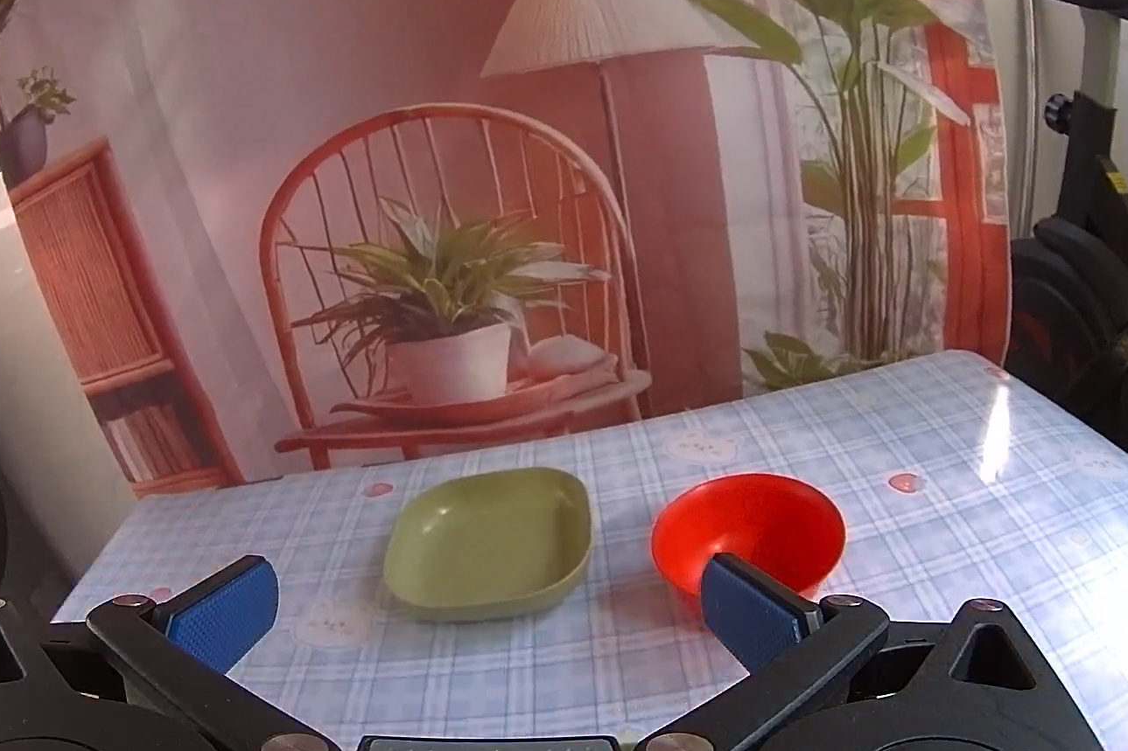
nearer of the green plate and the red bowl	The red bowl
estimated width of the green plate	0.15 m
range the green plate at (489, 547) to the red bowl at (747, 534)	0.19 m
